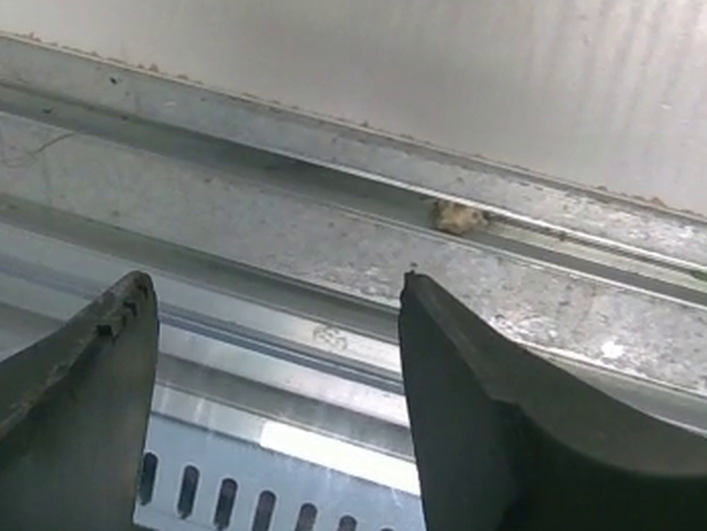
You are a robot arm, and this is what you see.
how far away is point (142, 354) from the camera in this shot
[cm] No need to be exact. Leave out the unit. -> 13
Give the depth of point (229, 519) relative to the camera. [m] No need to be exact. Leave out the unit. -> 0.22
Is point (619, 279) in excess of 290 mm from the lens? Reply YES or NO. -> NO
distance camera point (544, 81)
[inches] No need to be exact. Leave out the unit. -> 7
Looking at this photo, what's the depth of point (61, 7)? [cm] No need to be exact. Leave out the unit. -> 17
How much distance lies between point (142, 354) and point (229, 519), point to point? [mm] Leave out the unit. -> 105
